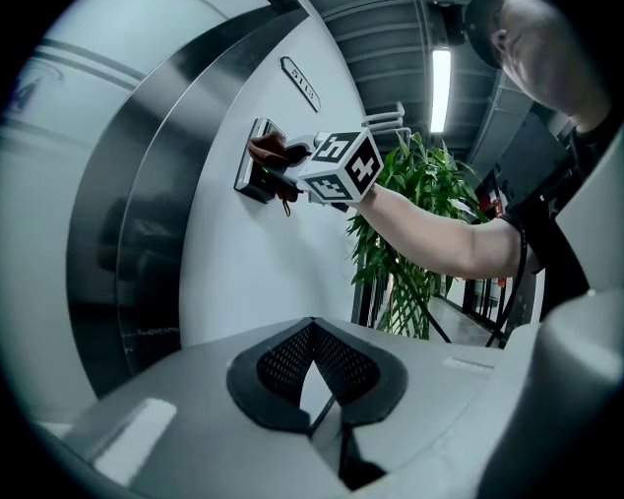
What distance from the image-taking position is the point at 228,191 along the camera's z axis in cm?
24.9

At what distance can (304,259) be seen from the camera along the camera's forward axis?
470mm

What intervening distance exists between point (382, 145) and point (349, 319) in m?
2.711

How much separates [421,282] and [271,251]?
2.106 ft

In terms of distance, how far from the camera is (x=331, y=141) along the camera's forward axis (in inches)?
6.34

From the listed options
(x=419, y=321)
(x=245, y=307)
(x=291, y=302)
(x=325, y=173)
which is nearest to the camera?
(x=325, y=173)

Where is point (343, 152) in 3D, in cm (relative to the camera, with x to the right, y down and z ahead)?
(3.3, -10.5, 14.1)

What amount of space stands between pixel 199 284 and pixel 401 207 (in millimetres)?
365

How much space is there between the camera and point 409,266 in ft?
1.903

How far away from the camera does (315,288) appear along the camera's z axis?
53.3cm

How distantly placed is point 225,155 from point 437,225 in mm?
417

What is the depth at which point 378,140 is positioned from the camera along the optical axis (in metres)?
2.020

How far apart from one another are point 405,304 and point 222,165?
0.853 m

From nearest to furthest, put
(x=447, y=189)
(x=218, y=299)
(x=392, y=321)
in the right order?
(x=218, y=299)
(x=447, y=189)
(x=392, y=321)

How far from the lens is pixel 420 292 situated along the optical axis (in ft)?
1.896

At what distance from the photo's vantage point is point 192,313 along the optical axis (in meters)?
0.194

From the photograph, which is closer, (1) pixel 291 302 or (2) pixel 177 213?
(2) pixel 177 213

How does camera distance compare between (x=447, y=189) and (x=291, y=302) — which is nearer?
(x=291, y=302)

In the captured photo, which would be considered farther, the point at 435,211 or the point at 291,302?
the point at 435,211

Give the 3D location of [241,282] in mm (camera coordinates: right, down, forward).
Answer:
(-142, 68, 281)

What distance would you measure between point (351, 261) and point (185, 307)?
33.44 inches

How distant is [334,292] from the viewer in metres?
0.691

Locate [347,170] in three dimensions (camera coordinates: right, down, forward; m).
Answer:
(0.039, -0.085, 0.147)
